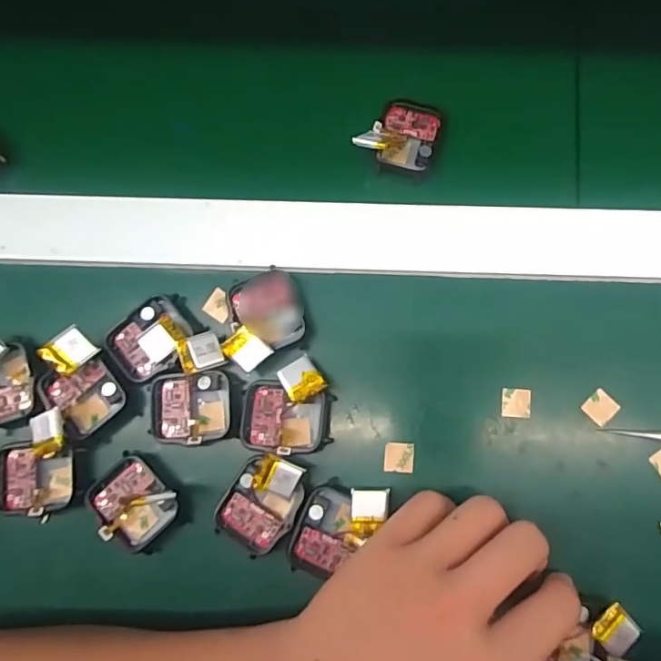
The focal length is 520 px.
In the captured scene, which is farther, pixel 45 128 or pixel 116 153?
pixel 116 153

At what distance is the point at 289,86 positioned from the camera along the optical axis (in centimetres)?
60.1

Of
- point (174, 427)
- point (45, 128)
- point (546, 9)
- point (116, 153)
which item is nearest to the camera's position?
point (174, 427)

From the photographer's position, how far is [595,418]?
0.857 feet

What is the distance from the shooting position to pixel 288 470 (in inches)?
10.53

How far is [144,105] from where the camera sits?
0.484 meters

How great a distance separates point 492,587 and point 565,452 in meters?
0.092

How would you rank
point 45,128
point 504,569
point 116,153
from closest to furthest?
point 504,569 < point 45,128 < point 116,153

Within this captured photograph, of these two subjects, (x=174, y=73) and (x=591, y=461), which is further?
(x=174, y=73)

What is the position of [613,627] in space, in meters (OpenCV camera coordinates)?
(0.135, 0.143, 0.230)

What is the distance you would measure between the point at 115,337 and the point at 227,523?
116 mm

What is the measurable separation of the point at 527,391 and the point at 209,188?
0.398 m

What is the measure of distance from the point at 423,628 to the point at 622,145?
38.96 inches

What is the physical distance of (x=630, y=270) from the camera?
0.545 meters

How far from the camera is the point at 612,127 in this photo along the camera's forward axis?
0.957 metres

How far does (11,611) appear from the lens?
298 millimetres

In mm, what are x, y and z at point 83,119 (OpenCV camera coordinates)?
(-181, -158, 429)

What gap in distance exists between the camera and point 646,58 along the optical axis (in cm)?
90.8

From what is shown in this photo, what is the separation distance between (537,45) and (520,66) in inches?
1.87

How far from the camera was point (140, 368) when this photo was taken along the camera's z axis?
29.9 cm

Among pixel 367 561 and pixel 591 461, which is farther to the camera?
pixel 591 461

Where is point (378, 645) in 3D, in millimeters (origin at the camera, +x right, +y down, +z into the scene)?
(20, 125, 203)

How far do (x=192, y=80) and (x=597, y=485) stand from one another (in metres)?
0.498
